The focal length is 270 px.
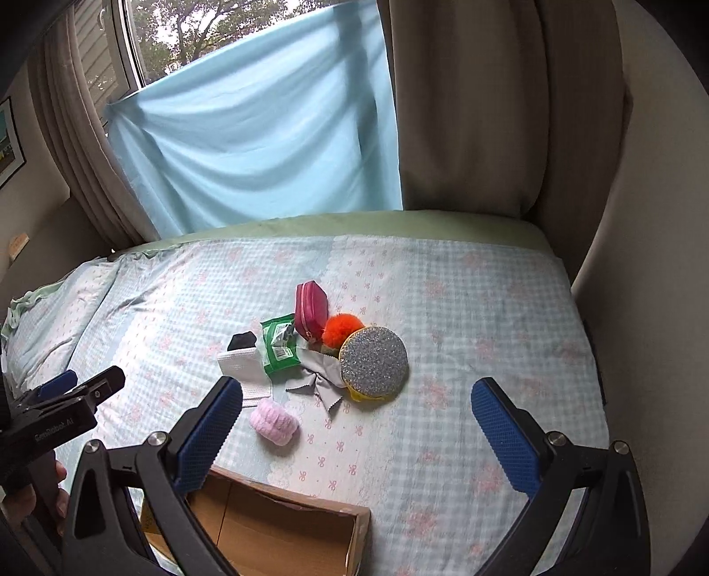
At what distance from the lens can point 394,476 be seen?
31.8 centimetres

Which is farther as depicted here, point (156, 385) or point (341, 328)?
point (156, 385)

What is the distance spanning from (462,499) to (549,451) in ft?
1.043

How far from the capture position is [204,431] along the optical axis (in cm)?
7.8

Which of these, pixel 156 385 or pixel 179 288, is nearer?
pixel 156 385

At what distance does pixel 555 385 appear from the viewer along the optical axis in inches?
13.26

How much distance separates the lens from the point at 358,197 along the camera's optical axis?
0.930 m

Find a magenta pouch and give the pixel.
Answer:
[310, 316]

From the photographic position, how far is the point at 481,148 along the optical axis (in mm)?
499

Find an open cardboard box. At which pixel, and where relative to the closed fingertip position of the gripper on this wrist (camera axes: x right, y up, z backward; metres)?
(275,527), offset (-0.116, -0.288, -0.150)

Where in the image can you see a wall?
(656, 221)

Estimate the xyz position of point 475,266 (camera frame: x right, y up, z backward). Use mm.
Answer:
(248, 75, -521)

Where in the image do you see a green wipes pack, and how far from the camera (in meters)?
(278, 345), 0.454 meters

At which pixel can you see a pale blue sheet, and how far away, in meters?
[266, 133], 0.760 meters

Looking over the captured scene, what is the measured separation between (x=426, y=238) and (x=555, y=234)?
1.266 feet

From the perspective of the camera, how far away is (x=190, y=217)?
1096 mm

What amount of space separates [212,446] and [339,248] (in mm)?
573

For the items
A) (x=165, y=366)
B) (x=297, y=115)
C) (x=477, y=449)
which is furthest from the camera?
(x=297, y=115)

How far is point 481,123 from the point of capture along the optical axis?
45.2 cm

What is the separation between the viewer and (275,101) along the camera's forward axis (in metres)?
0.665

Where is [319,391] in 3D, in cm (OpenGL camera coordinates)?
(-5.6, -14.0, -41.6)

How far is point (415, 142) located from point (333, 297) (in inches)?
16.37

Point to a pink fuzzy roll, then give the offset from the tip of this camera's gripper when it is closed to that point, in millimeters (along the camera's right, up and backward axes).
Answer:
(274, 422), offset (-118, -136, -225)
